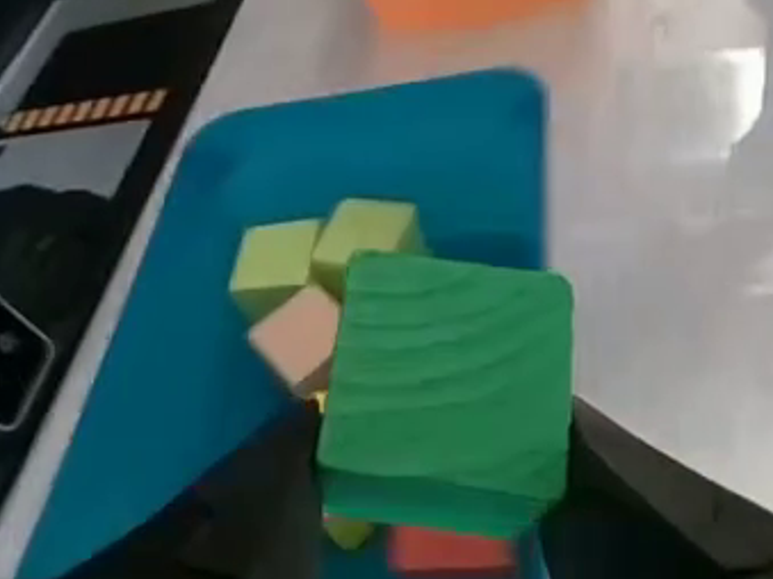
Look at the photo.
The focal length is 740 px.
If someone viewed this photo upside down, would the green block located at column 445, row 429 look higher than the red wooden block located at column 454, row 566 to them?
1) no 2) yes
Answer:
1
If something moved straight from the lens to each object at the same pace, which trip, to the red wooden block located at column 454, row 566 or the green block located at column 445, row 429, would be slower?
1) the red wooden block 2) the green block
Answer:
1
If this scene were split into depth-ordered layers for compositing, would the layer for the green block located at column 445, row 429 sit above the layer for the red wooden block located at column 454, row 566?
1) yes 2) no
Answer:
1
